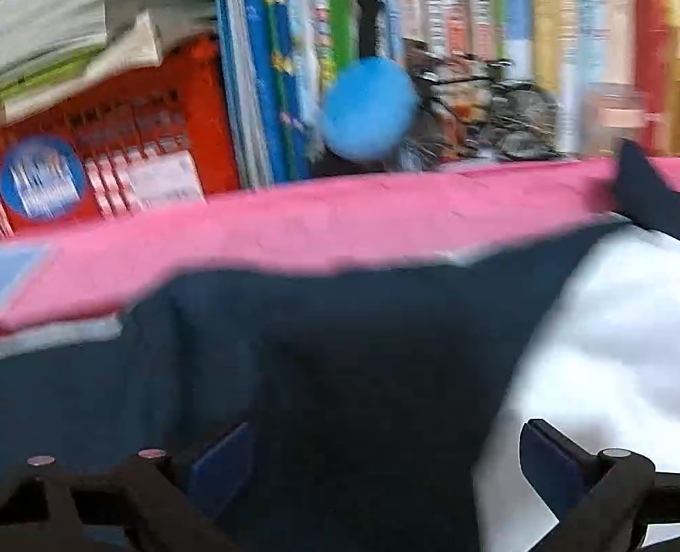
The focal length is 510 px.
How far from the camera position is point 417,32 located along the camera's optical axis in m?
0.362

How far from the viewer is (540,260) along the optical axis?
0.780 ft

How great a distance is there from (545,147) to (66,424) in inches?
15.63

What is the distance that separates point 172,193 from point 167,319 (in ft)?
0.583

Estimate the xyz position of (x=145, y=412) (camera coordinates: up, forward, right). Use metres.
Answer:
(-0.059, 0.212, -0.087)

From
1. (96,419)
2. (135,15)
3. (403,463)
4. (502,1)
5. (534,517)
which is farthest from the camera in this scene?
(502,1)

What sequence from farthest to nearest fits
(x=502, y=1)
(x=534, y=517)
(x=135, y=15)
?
(x=502, y=1) → (x=135, y=15) → (x=534, y=517)

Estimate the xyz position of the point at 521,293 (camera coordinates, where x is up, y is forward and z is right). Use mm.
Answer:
(-8, 224, 82)

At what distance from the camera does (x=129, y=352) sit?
24.3 cm

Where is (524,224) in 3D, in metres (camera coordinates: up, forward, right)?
(0.032, 0.301, 0.112)

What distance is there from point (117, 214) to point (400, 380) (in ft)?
0.994

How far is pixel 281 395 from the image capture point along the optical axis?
206 millimetres

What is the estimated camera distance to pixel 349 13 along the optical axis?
0.341 m

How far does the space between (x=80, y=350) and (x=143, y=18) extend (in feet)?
0.633

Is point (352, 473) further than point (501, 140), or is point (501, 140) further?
point (501, 140)

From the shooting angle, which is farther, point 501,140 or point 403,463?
point 501,140

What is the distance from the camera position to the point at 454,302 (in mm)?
224

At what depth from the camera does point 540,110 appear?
392 mm

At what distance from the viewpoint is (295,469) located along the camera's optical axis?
18.2 centimetres

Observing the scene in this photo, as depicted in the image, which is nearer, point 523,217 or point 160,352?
point 160,352

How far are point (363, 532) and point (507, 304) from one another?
118mm

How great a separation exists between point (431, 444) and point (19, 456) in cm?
19.2

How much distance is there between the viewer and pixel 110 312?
28.9 cm
